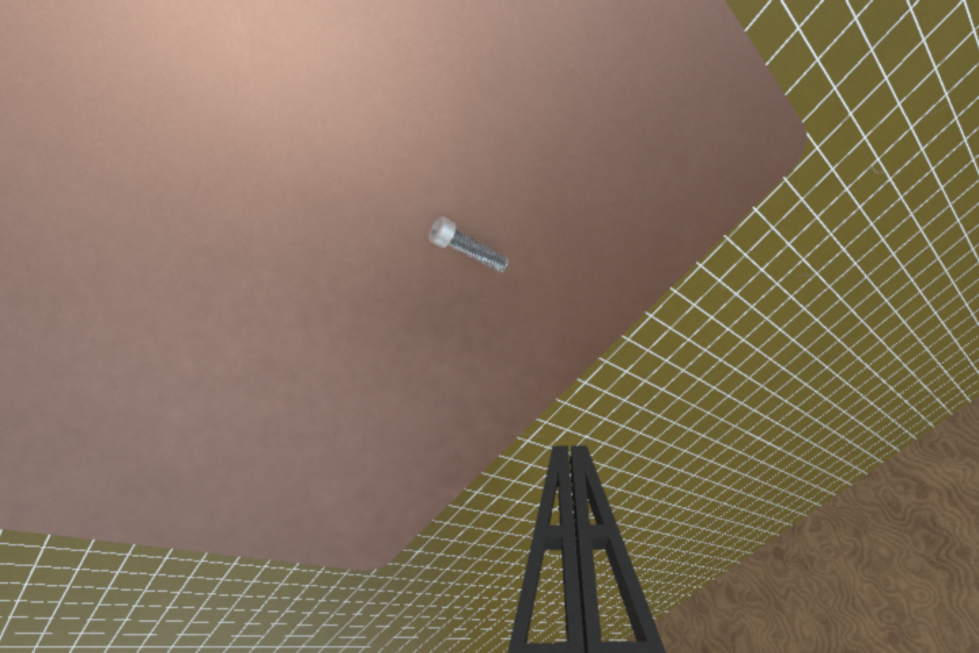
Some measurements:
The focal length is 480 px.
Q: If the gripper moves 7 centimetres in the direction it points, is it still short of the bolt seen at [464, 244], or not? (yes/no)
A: No
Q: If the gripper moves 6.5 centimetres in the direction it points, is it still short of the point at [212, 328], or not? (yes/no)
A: No
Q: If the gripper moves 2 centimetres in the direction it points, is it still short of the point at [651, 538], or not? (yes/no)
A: Yes
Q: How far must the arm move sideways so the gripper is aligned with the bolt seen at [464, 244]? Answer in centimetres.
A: 2.9 centimetres to the left to line up with the bolt seen at [464, 244].
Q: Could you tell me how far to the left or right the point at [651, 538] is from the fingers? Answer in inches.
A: From here, 2.7 inches to the right.
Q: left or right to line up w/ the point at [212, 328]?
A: Left, judging by the image.
